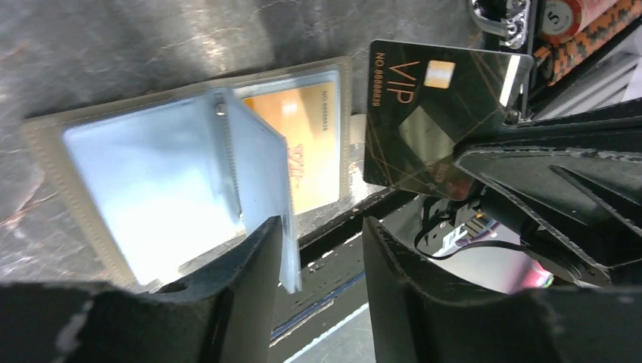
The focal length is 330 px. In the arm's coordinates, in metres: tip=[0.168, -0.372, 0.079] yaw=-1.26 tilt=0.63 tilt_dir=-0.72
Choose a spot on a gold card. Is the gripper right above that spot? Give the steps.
Gold card: pixel (297, 110)
Spot straight below the gripper: (259, 158)
Error right in the image ≈ 0.027 m
Error up in the image ≈ 0.026 m
Image right, in the arm's axes = (cos(yaw), sin(yaw)) = (cos(-1.26), sin(-1.26)) = (0.306, -0.952)
Image up, in the arm's axes = (-sin(yaw), cos(yaw)) = (0.952, 0.306)
Move = error right × image right + error up × image up = 0.027 × (0.306, -0.952) + 0.026 × (0.952, 0.306) = (0.033, -0.018) m
Goal = tip + move = (0.168, -0.372) + (0.033, -0.018) = (0.201, -0.390) m
Distance to move = √(0.033² + (-0.018)²) = 0.038 m
Lined up (within 0.02 m)? 0.038 ≥ 0.02, so no
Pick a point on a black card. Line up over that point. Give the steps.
Black card: pixel (442, 88)
Spot straight below the gripper: (259, 158)
Error right in the image ≈ 0.042 m
Error up in the image ≈ 0.060 m
Image right, in the arm's axes = (cos(yaw), sin(yaw)) = (cos(-1.26), sin(-1.26)) = (0.306, -0.952)
Image up, in the arm's axes = (-sin(yaw), cos(yaw)) = (0.952, 0.306)
Move = error right × image right + error up × image up = 0.042 × (0.306, -0.952) + 0.060 × (0.952, 0.306) = (0.070, -0.022) m
Goal = tip + move = (0.168, -0.372) + (0.070, -0.022) = (0.238, -0.394) m
Distance to move = √(0.070² + (-0.022)²) = 0.073 m
Lined up already (within 0.02 m)? 0.073 ≥ 0.02, so no
